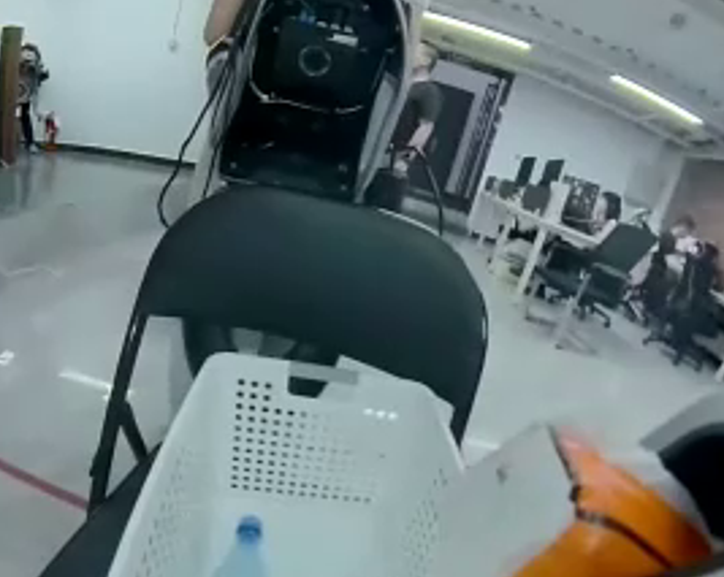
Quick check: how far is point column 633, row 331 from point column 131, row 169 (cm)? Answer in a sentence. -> In the real scene, point column 633, row 331 and point column 131, row 169 are separated by 553.4 cm, point to point.
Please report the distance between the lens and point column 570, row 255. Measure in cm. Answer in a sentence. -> Relative to the camera, point column 570, row 255 sits at a depth of 309.3 cm.
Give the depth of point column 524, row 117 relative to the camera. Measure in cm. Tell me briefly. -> Point column 524, row 117 sits 515.4 cm from the camera.
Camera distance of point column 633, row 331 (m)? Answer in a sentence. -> The estimated depth of point column 633, row 331 from the camera is 3.780 m.
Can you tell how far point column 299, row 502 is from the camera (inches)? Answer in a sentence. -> Relative to the camera, point column 299, row 502 sits at a depth of 19.3 in.
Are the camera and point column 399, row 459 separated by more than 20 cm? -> yes
